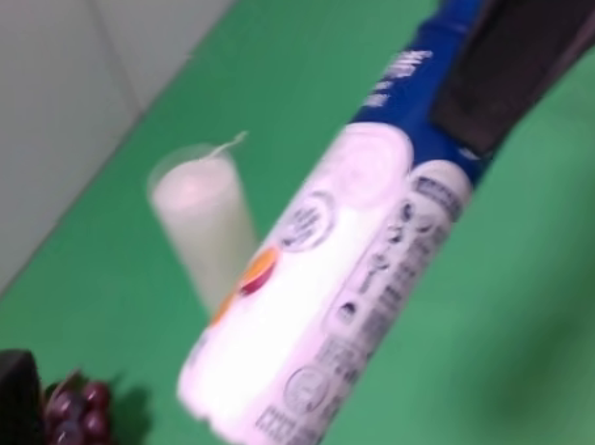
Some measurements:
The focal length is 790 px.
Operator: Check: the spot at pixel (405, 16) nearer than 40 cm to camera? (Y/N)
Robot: N
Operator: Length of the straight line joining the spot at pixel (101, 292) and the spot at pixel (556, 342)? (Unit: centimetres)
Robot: Somewhere around 30.2 cm.
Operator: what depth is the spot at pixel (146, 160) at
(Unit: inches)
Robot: About 26.0 in.
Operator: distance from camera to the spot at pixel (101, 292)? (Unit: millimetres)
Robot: Roughly 559 mm.
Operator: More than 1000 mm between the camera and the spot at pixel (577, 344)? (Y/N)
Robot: N
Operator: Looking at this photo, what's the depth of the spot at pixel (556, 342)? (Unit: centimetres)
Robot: Somewhere near 44.0 cm.
